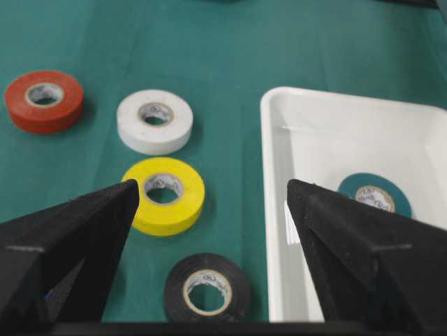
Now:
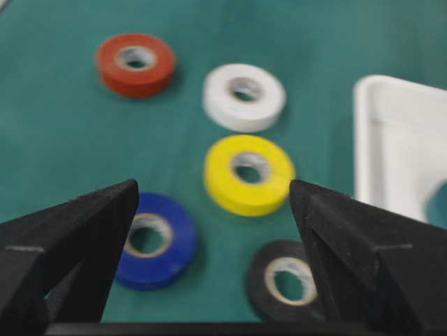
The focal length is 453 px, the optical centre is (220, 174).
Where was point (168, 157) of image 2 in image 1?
[83, 188]
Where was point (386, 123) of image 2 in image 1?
[291, 131]
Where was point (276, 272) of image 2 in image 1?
[193, 286]
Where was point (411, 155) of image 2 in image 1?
[318, 158]
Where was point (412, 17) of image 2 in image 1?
[312, 30]
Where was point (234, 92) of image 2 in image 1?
[144, 118]
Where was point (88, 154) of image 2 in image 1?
[0, 195]
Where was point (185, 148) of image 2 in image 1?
[99, 178]
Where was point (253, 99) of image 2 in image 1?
[164, 122]
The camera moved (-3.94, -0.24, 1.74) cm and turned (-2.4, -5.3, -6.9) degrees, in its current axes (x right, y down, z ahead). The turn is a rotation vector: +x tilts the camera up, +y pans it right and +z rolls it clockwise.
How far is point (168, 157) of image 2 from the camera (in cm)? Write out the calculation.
Match in image 1: (83, 188)
Lens distortion: small
With the camera's turn undone = (83, 188) rotated by (2.4, 5.3, 6.9) degrees = (128, 155)
Disparity in x = 128 - 168 = -40 px
Pixels from centre = 128 - 220 = -92 px
Depth = (focal length * move right - pixels from centre * move ahead) / disparity = (453 * (-3.94) - (-92) * 1.74) / (-40) = (-1784.82 - (-160.08)) / (-40) = -1624.74 / (-40) = 40.6 cm
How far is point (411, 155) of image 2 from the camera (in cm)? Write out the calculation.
Match in image 1: (318, 158)
Lens distortion: small
With the camera's turn undone = (318, 158) rotated by (2.4, 5.3, 6.9) degrees = (365, 153)
Disparity in x = 365 - 411 = -46 px
Pixels from centre = 365 - 220 = 145 px
Depth = (focal length * move right - pixels from centre * move ahead) / disparity = (453 * (-3.94) - 145 * 1.74) / (-46) = (-1784.82 - 252.3) / (-46) = -2037.12 / (-46) = 44.3 cm
